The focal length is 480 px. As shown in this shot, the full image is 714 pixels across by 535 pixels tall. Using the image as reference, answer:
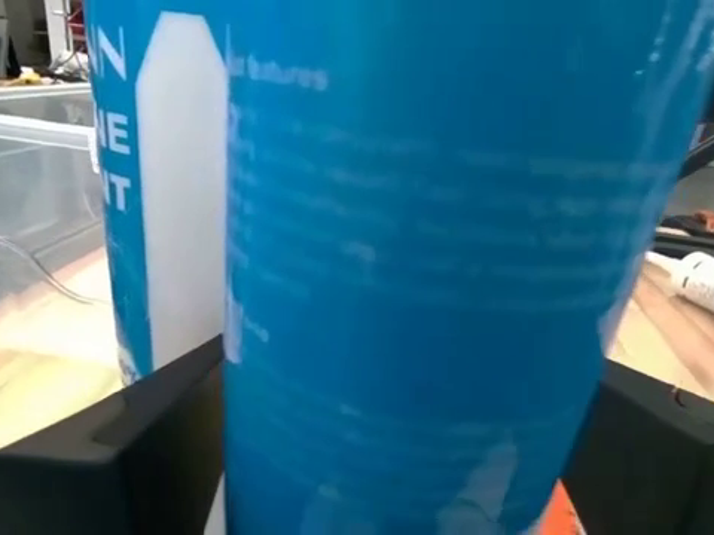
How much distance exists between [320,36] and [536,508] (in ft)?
0.230

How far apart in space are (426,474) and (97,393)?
26.8cm

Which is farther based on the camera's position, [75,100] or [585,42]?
[75,100]

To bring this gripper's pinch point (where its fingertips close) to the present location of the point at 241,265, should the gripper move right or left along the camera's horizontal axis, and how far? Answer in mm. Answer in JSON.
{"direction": "left", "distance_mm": 21}

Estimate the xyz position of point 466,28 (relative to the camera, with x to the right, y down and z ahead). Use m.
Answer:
(0.009, -0.021, 0.042)

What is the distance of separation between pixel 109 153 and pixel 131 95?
0.047 feet

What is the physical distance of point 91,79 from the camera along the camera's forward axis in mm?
94

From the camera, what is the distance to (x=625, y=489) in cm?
7.5

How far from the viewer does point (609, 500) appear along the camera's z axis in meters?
0.079

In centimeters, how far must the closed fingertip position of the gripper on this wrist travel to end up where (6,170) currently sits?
23.2

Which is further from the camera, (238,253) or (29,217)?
(29,217)

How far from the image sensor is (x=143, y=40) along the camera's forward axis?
0.082 meters

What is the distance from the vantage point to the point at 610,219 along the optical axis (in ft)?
0.168

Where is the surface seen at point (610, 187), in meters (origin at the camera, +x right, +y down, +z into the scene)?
(0.026, -0.008, 0.049)

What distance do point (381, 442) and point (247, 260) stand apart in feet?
0.091

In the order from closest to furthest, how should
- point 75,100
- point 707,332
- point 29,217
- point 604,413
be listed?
point 604,413 < point 29,217 < point 75,100 < point 707,332

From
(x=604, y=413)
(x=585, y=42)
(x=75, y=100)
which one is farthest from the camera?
(x=75, y=100)

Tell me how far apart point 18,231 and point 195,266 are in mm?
217

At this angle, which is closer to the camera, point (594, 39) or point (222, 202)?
point (594, 39)

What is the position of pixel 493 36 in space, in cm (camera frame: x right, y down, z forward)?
(1.2, -2.0, 4.2)

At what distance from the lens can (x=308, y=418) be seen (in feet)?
0.200

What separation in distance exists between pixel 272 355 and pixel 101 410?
0.028 m

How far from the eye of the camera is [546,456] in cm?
6.5

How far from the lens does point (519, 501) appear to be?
0.220 feet

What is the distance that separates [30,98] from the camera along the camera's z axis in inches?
13.12

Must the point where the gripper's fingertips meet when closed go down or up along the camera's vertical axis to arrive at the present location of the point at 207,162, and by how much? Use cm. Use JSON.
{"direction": "up", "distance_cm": 4.0}

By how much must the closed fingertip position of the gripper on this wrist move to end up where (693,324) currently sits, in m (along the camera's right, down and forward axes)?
(0.317, 0.035, 0.358)
